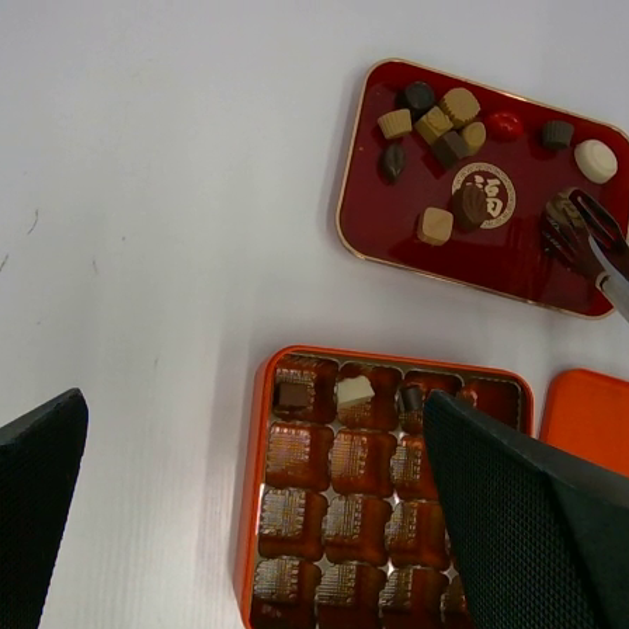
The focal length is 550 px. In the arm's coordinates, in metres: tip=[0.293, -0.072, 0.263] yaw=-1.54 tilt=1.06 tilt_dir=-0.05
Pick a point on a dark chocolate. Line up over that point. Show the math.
Dark chocolate: at (563, 209)
Where the gripper would land: (207, 426)
Offset right in the picture ≈ 0.269 m
Offset up in the picture ≈ 0.163 m
Picture right, in the arm's axes = (cos(yaw), sin(yaw)) = (cos(-1.54), sin(-1.54)) = (0.031, -1.000)
Picture up, in the arm's axes = (-sin(yaw), cos(yaw)) = (1.000, 0.031)
Move = offset right · picture right + offset up · picture up = 0.269 · (0.031, -1.000) + 0.163 · (1.000, 0.031) = (0.171, -0.264) m
New position = tip + move = (0.293, -0.072) + (0.171, -0.264) = (0.464, -0.336) m
Length of the move = √(0.171² + (-0.264)²) = 0.315 m
Already lined up (within 0.02 m)? 0.315 ≥ 0.02, so no
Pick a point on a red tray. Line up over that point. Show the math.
Red tray: at (378, 218)
Where the gripper would land: (207, 426)
Offset right in the picture ≈ 0.128 m
Offset up in the picture ≈ 0.157 m
Picture right, in the arm's axes = (cos(yaw), sin(yaw)) = (cos(-1.54), sin(-1.54)) = (0.031, -1.000)
Picture up, in the arm's axes = (-sin(yaw), cos(yaw)) = (1.000, 0.031)
Move = offset right · picture right + offset up · picture up = 0.128 · (0.031, -1.000) + 0.157 · (1.000, 0.031) = (0.161, -0.123) m
New position = tip + move = (0.293, -0.072) + (0.161, -0.123) = (0.454, -0.195) m
Length of the move = √(0.161² + (-0.123)²) = 0.203 m
Already lined up (within 0.02 m)? 0.203 ≥ 0.02, so no
